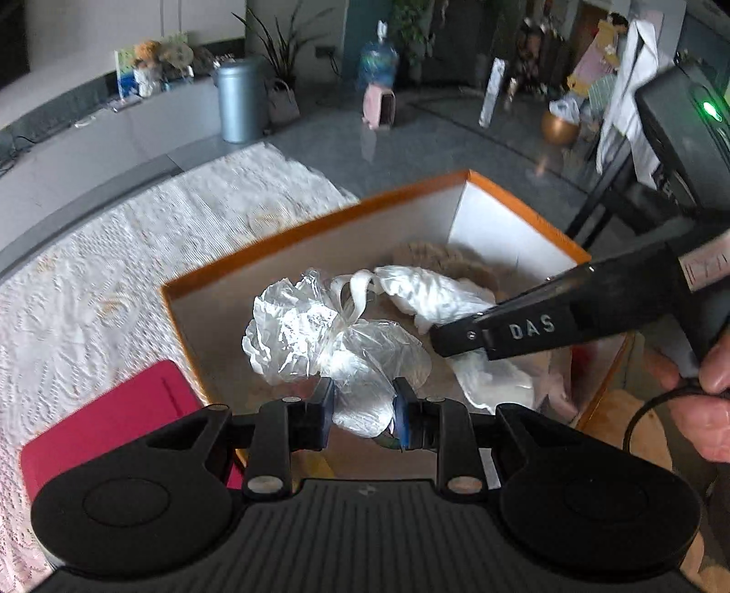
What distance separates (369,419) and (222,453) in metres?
0.07

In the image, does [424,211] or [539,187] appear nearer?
[424,211]

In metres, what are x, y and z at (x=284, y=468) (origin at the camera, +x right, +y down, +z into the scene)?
(-0.018, 0.035, 0.066)

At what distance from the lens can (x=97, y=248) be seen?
32.9cm

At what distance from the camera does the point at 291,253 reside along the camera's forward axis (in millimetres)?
217

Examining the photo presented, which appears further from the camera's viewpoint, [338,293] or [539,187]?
[539,187]

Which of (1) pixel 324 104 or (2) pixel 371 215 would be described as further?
(1) pixel 324 104

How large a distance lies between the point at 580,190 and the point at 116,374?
6.783 ft

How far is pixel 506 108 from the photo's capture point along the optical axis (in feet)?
7.96

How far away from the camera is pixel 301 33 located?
4.876ft

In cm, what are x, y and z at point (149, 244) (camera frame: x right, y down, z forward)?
(-25.9, -7.3, 34.0)

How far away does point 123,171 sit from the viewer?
117.5 centimetres

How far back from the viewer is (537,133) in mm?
2099

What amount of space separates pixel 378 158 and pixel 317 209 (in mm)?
1139

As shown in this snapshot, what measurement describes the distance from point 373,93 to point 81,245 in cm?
159.9

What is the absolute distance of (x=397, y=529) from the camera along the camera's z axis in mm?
48

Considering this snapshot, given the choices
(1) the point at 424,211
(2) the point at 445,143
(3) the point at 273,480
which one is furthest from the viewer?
(2) the point at 445,143

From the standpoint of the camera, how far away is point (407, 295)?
192 millimetres

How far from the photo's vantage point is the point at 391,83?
2011 millimetres

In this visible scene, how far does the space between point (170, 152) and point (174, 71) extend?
1.387 ft

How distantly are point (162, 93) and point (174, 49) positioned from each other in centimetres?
27.4

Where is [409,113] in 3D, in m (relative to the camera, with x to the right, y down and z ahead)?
(0.263, -1.208, 1.882)

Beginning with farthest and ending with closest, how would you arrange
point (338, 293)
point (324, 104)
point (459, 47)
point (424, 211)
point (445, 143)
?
point (459, 47) > point (324, 104) > point (445, 143) > point (424, 211) > point (338, 293)
